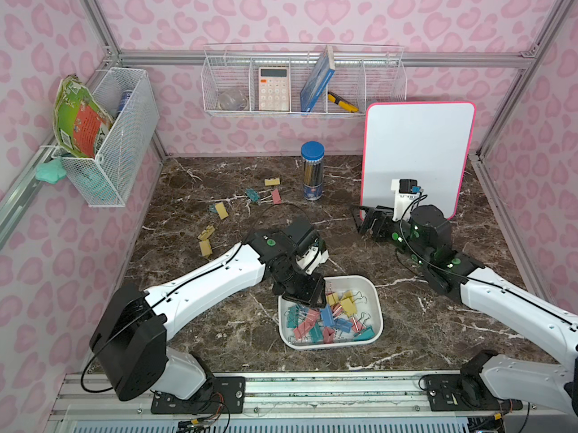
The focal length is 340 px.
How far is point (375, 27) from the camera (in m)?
0.926
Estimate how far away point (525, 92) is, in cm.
103.8
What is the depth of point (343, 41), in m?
0.958
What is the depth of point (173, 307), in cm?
44.6
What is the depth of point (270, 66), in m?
0.970
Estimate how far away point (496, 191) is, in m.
1.177
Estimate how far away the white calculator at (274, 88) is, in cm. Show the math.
Actual size: about 13.0 cm
Opposite edges: (274, 65), (274, 112)
Size in the image = 112 - 65 = 47 px
Distance = focal length * actual size / size in the image = 340 * 13.0 / 47 = 94.0 cm
